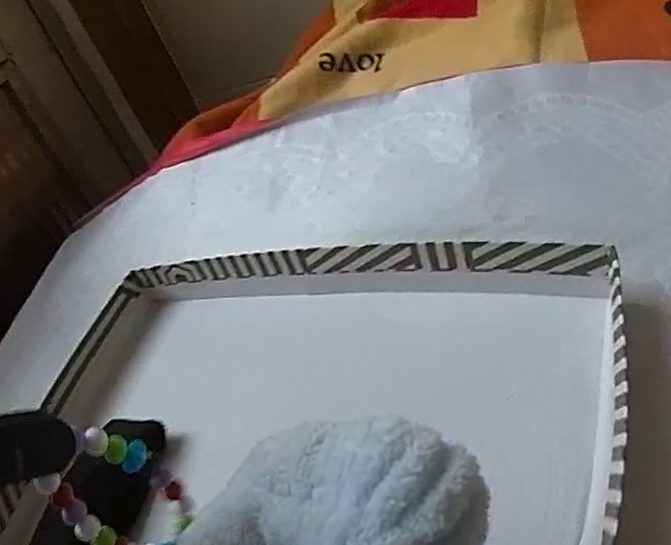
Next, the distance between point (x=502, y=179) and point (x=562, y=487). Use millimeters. 195
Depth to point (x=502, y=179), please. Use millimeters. 344
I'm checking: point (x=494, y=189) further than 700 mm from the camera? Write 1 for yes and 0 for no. 0
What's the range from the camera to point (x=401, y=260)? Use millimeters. 328
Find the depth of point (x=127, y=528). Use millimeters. 268
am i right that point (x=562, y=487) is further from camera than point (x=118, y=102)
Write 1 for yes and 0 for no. 0
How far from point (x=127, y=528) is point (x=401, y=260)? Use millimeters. 212
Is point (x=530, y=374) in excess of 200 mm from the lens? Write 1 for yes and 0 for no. 1
